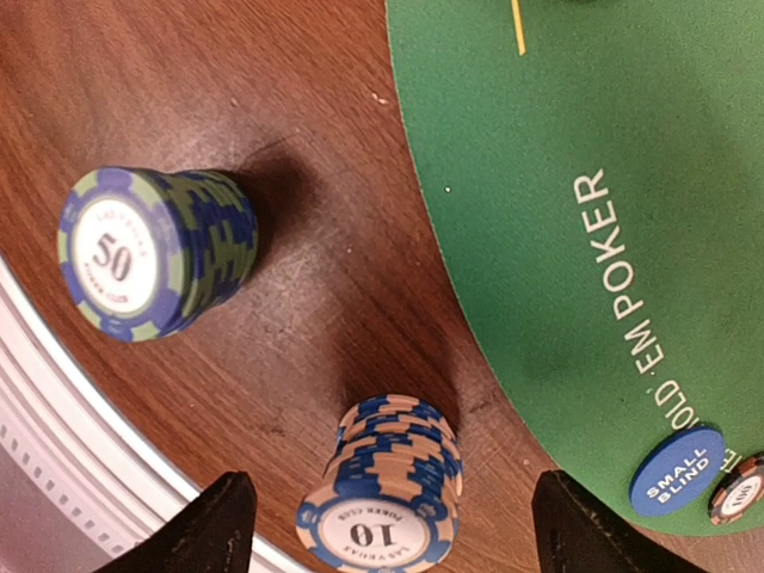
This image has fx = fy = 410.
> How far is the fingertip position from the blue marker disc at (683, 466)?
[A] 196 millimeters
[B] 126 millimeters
B
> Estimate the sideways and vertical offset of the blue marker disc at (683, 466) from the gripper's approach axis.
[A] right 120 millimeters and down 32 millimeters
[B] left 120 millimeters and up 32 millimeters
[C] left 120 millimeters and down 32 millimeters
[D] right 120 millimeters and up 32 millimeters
A
